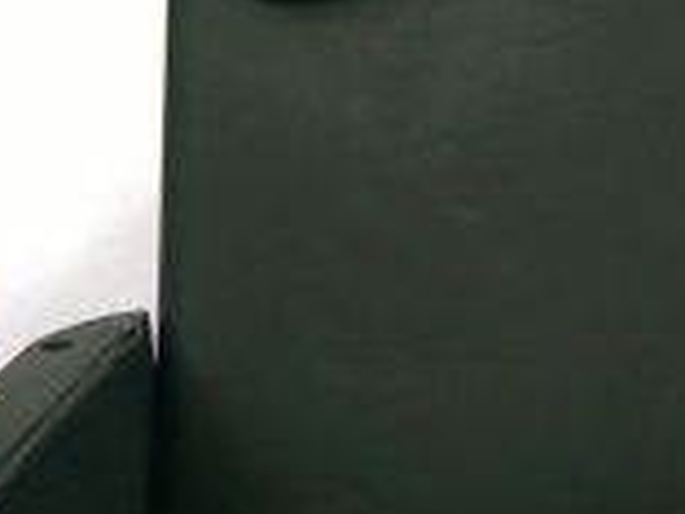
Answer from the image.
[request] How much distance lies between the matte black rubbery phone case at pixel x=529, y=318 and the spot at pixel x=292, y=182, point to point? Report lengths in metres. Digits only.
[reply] 0.025
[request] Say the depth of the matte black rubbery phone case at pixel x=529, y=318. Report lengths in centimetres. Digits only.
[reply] 8.4
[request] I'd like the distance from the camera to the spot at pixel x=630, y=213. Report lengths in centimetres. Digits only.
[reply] 8.4
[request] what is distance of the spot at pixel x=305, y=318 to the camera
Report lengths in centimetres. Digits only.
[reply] 8.6
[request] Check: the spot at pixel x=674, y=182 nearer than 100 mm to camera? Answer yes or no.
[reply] Yes.
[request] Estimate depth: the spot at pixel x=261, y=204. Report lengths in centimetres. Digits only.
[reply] 8.8
